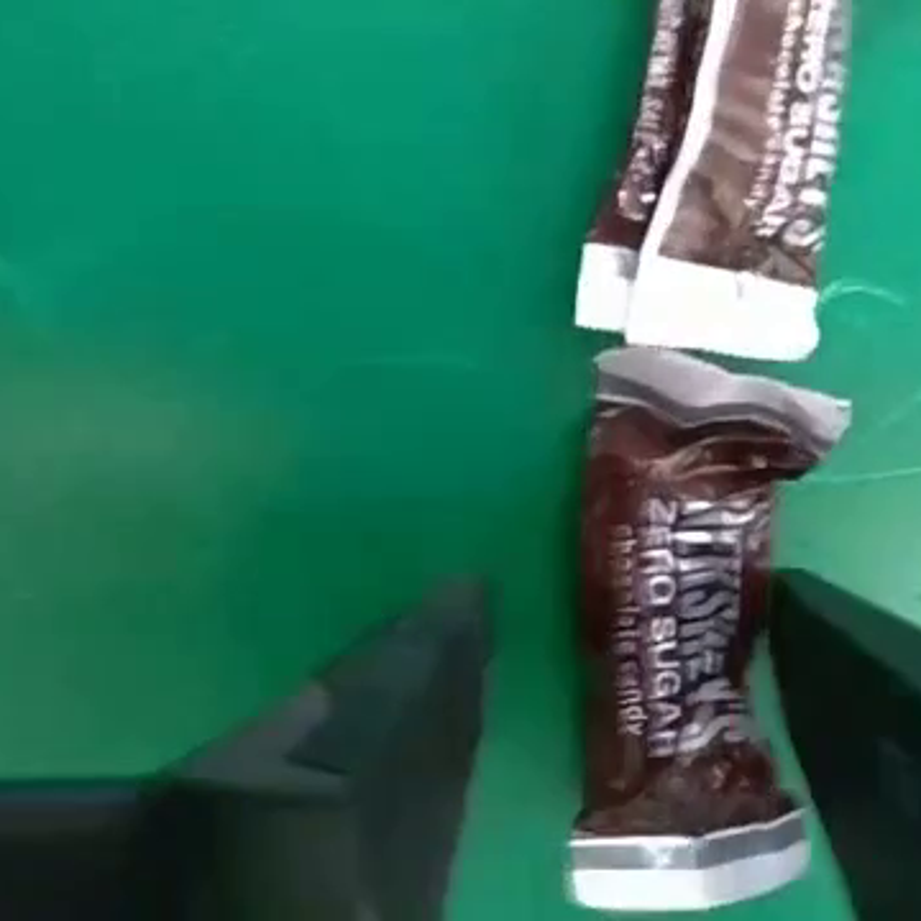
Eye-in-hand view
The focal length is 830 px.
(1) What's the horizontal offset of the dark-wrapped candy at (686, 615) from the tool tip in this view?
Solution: 0.3 cm to the right
